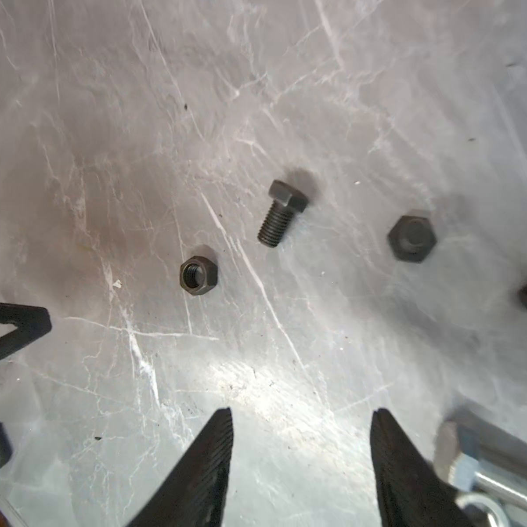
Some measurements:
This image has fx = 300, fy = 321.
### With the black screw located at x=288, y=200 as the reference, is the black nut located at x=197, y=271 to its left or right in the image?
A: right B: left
B: left

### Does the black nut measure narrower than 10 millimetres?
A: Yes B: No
B: No

